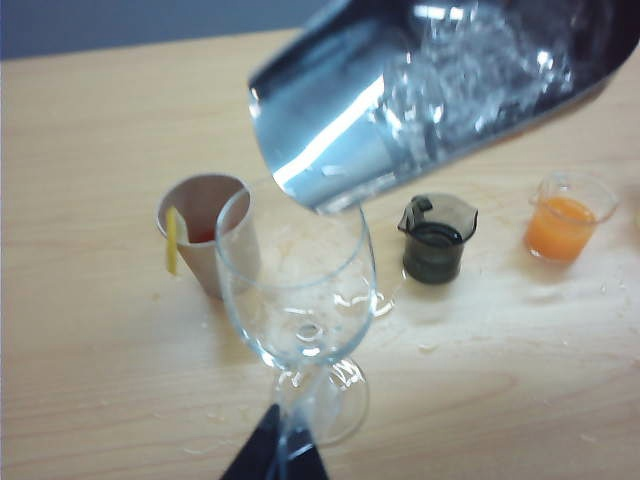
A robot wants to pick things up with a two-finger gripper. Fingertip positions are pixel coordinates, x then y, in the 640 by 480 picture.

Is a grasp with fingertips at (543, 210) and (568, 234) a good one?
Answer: No

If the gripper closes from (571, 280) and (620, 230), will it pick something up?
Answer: No

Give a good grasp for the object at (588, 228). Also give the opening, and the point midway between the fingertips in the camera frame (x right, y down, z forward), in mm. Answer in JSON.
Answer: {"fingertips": [[516, 244], [594, 209]], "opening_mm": 90, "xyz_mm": [207, -13, 415]}

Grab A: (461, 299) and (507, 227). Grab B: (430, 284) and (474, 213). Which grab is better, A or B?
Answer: B

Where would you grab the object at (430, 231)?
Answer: [[386, 231], [481, 250]]

